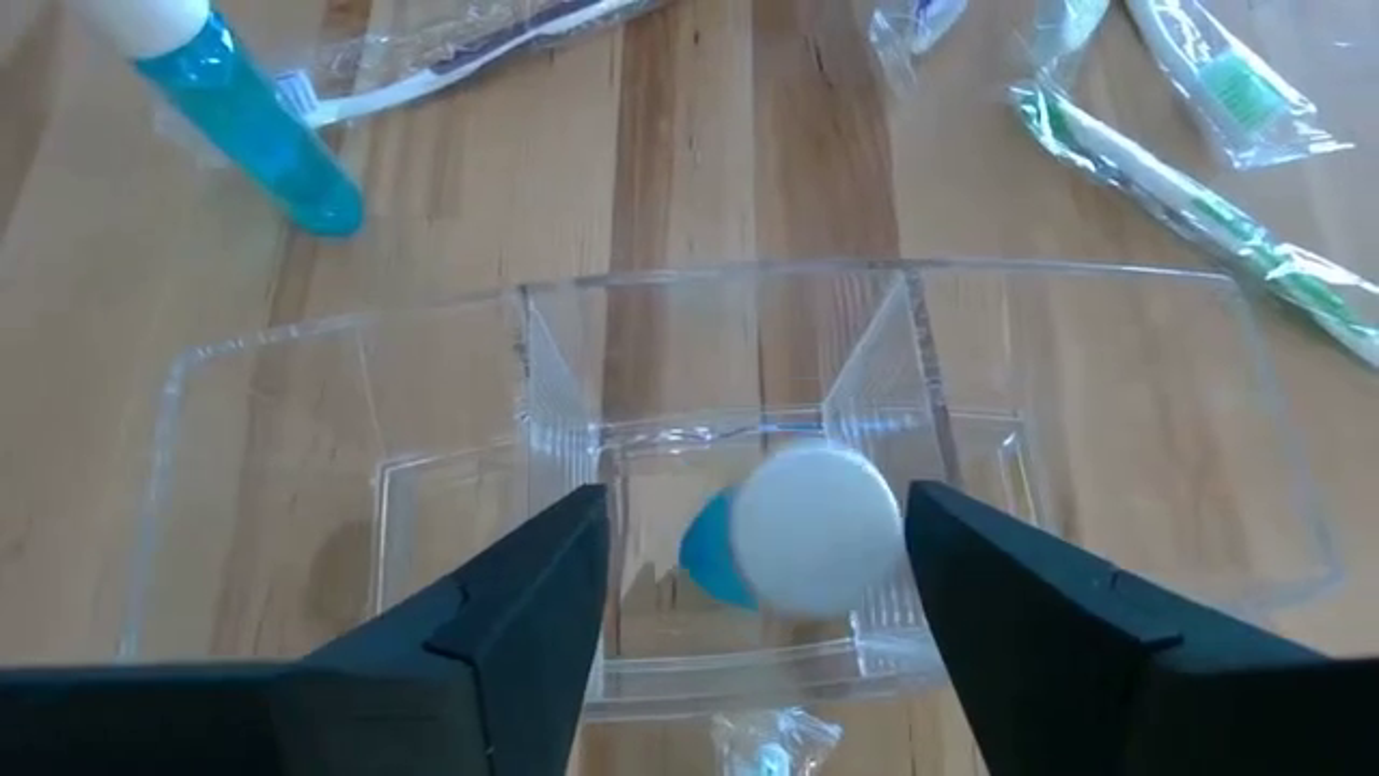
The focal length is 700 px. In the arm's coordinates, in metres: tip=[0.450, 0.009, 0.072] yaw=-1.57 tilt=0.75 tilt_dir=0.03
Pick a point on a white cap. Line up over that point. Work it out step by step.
White cap: at (815, 524)
Where the gripper would land: (771, 505)
Error right in the picture ~ 0.003 m
Error up in the picture ~ -0.008 m
Picture right, in the arm's axes = (cos(yaw), sin(yaw)) = (cos(-1.57), sin(-1.57)) = (0.001, -1.000)
Picture up, in the arm's axes = (-sin(yaw), cos(yaw)) = (1.000, 0.001)
Move = error right * picture right + error up * picture up = 0.003 * (0.001, -1.000) + (-0.008) * (1.000, 0.001) = (-0.008, -0.003) m
Goal = tip + move = (0.450, 0.009) + (-0.008, -0.003) = (0.442, 0.006) m
Length of the move = sqrt((-0.008)**2 + (-0.003)**2) = 0.009 m
Lined up before the move (within 0.02 m)? 0.009 < 0.02, so yes
